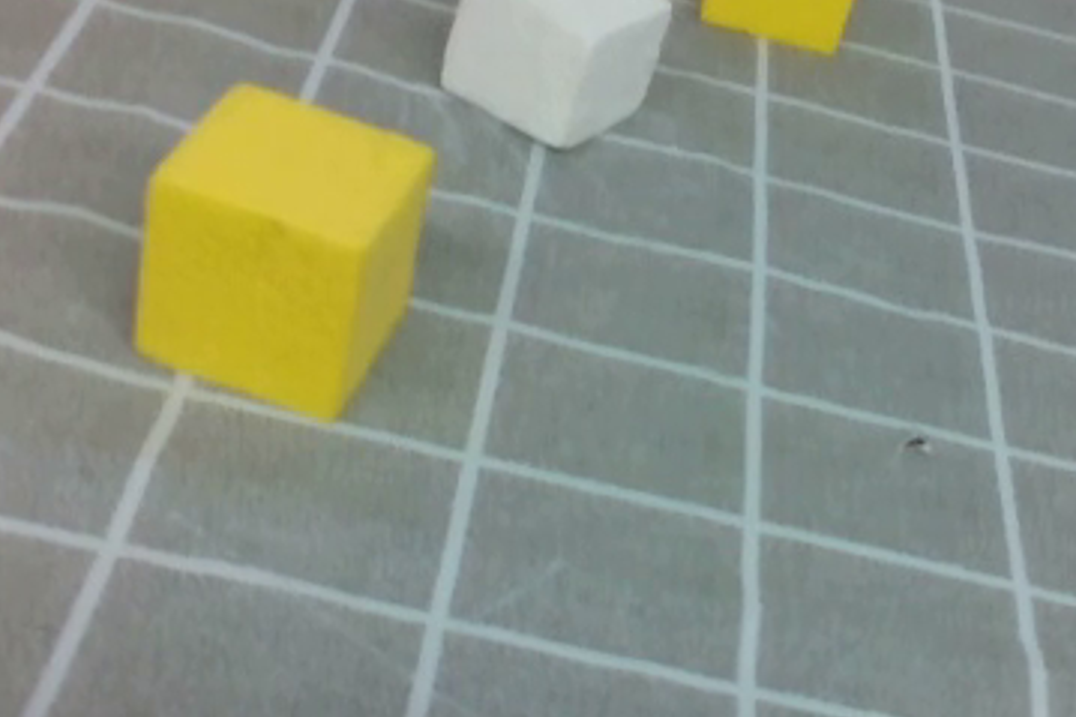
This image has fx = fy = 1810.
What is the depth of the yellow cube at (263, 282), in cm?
30.0
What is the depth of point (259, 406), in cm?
29.7
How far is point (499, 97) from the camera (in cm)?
38.1
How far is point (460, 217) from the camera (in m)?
0.354
